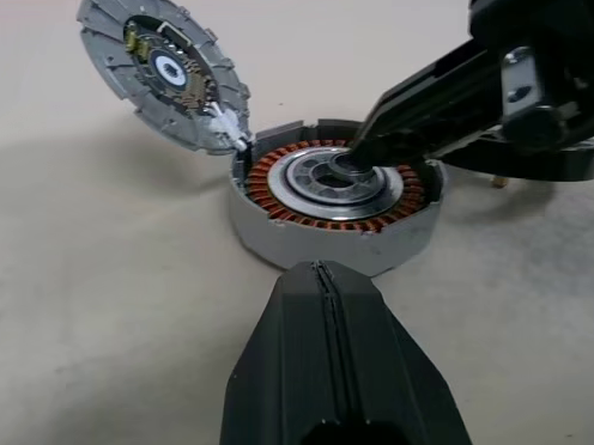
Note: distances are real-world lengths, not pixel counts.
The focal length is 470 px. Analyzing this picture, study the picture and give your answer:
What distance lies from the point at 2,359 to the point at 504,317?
6.94 inches

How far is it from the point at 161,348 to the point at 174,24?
14.7 cm

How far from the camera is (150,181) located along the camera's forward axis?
23.7 cm

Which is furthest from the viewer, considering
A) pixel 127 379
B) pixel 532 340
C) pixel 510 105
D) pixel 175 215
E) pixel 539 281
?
pixel 175 215

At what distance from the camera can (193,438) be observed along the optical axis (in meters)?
0.133

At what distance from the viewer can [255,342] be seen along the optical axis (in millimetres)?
74

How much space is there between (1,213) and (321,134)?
15.5 centimetres

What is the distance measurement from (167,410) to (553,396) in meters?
0.121

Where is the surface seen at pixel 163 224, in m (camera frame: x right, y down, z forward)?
(-0.061, 0.001, 0.211)

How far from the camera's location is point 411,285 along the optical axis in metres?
0.187

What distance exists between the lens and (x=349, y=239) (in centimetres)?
17.2

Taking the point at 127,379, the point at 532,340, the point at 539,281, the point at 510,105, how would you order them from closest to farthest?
1. the point at 510,105
2. the point at 127,379
3. the point at 532,340
4. the point at 539,281

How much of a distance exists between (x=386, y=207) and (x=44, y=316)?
13.4 cm

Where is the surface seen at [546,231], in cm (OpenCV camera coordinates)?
(11.2, 0.4, 21.4)

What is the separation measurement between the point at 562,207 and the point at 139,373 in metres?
0.203

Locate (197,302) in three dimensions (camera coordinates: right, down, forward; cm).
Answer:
(-3.8, 3.0, 17.5)

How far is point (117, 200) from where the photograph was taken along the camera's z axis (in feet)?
0.733

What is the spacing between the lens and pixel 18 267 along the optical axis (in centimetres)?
18.4

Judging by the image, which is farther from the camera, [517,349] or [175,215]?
[175,215]

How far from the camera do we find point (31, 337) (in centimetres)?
15.8

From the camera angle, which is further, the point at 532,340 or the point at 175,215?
the point at 175,215

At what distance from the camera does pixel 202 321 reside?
0.550 ft

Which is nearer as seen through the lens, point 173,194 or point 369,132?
point 369,132
